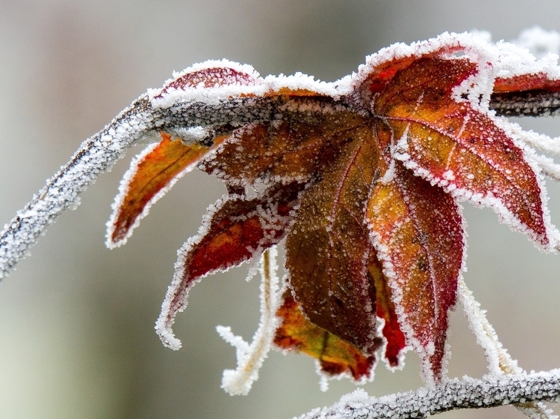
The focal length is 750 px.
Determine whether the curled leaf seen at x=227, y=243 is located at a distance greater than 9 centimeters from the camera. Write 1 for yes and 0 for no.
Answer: 1
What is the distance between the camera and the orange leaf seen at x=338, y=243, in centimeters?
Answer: Roughly 15.0 centimeters.
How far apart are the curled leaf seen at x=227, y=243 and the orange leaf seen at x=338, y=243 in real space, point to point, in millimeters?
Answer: ~24 millimeters
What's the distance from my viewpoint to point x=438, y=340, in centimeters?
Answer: 14.3 centimeters or so.
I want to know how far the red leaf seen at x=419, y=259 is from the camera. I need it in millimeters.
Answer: Roughly 142 millimeters.
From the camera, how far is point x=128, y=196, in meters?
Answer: Maybe 0.164 meters.
